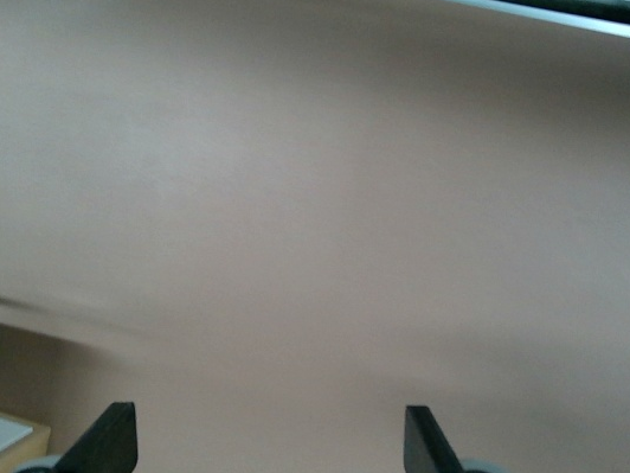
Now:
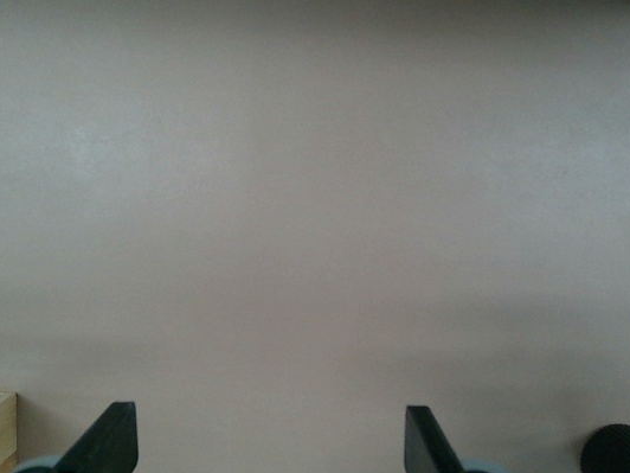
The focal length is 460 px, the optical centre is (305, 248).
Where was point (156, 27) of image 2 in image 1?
[274, 70]
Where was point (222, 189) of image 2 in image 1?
[310, 255]
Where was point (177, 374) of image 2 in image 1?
[222, 444]
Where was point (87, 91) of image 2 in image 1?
[187, 125]
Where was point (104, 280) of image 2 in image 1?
[166, 328]
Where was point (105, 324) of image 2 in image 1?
[157, 374]
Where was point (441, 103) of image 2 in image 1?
[577, 205]
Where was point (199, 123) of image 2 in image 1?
[299, 180]
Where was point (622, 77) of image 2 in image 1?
out of view
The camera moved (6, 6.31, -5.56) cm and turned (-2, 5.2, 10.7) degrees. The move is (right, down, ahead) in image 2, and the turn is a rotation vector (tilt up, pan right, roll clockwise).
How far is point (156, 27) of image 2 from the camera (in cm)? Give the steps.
Match in image 1: (274, 70)
Lens distortion: small
With the camera's turn undone = (274, 70) rotated by (2, -5.2, -10.7) degrees = (196, 62)
Parallax in x = 196 - 156 = 40 px
Pixels from centre = 196 - 305 = -109 px
Depth = (focal length * move right - pixels from centre * move ahead) / parallax = (460 * 6 - (-109) * (-5.56)) / 40 = (2760 - 606.04) / 40 = 2153.96 / 40 = 53.8 cm
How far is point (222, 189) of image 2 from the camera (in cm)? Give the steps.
Match in image 1: (310, 255)
Lens distortion: small
With the camera's turn undone = (310, 255) rotated by (2, -5.2, -10.7) degrees = (268, 242)
Parallax in y = 242 - 189 = 53 px
Pixels from centre = 242 - 248 = -6 px
Depth = (focal length * move down - pixels from centre * move ahead) / parallax = (460 * 6.31 - (-6) * (-5.56)) / 53 = (2902.6 - 33.36) / 53 = 2869.24 / 53 = 54.1 cm
